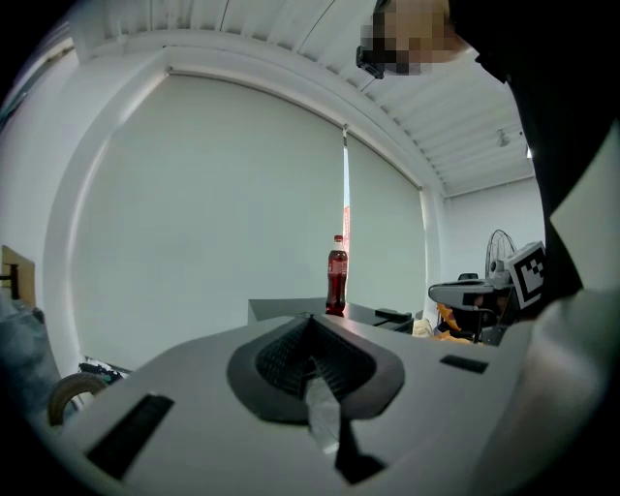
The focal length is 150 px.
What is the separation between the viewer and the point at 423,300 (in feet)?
5.771

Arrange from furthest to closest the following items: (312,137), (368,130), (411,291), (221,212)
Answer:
(411,291) → (368,130) → (312,137) → (221,212)

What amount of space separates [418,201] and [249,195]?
2.403 meters

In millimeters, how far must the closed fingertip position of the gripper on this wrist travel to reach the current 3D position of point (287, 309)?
336

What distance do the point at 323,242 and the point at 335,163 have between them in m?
0.672

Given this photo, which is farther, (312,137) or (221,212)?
(312,137)

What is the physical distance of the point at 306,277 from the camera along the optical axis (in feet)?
2.845

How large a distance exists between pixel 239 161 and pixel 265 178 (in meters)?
0.184

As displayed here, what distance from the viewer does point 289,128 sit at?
2.936 ft

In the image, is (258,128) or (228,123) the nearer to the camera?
(228,123)

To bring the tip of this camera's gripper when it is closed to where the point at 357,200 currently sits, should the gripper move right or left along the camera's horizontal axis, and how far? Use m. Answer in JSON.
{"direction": "right", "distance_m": 0.394}

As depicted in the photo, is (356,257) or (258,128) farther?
(356,257)

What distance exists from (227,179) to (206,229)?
28.5cm

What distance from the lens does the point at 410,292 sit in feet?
4.996

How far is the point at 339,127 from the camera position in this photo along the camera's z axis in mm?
1167

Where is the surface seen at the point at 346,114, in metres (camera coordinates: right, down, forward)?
(0.339, -1.223, 1.071)

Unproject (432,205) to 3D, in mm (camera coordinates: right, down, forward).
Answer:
(1932, -626, 1863)

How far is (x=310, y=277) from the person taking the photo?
0.879 m

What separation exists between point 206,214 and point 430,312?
2747 millimetres

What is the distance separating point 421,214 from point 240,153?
2.458 metres

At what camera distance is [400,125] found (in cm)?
132.1

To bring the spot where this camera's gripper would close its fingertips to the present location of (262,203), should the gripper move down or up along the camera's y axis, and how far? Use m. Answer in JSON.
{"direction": "up", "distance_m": 0.284}

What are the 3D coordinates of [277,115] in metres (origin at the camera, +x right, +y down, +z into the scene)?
(-0.240, -0.962, 0.856)

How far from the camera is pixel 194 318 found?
55.2 cm

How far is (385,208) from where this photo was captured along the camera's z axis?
4.463ft

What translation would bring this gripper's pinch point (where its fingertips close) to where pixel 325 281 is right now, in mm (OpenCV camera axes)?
(90, 181, 819)

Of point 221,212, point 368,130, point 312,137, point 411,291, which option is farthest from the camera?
point 411,291
